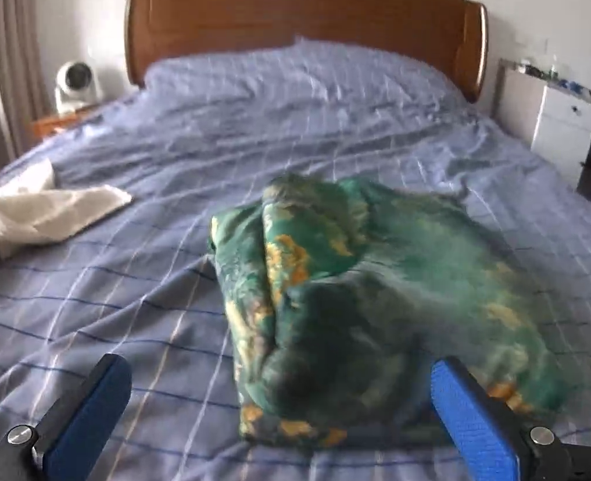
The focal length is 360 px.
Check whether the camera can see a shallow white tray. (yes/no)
No
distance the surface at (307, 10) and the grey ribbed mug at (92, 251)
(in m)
Not in frame
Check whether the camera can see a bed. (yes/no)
Yes
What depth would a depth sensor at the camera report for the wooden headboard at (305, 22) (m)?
Approximately 1.437 metres
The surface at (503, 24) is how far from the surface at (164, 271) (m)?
Approximately 2.074 metres
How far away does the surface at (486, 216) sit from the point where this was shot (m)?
Approximately 0.546 metres
